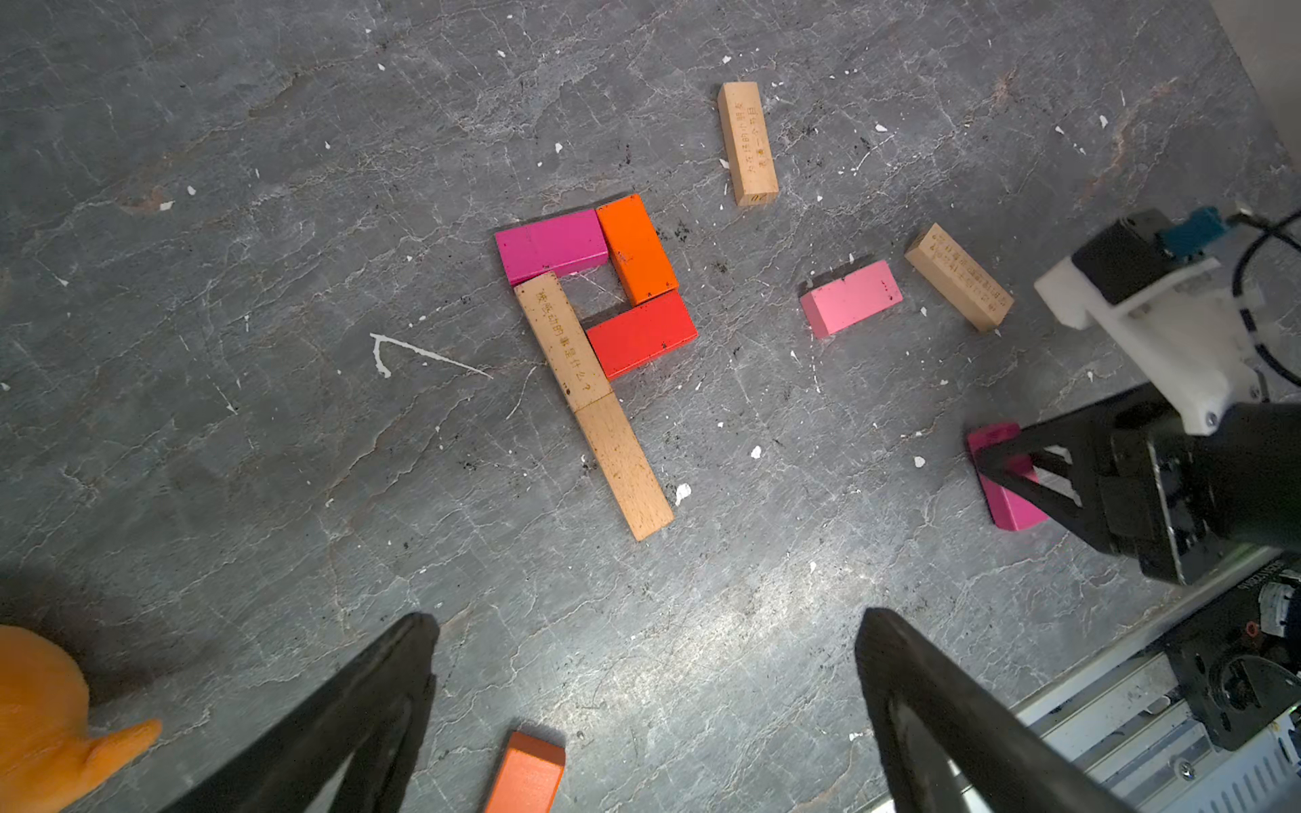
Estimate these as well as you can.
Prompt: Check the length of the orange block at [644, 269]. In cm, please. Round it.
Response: 6 cm

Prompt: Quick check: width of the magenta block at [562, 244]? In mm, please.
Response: 32 mm

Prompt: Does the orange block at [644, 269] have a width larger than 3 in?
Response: no

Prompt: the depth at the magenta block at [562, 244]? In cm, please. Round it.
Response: 26 cm

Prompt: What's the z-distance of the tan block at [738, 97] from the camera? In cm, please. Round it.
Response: 30 cm

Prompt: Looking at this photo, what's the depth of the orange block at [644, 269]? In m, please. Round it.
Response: 0.27 m

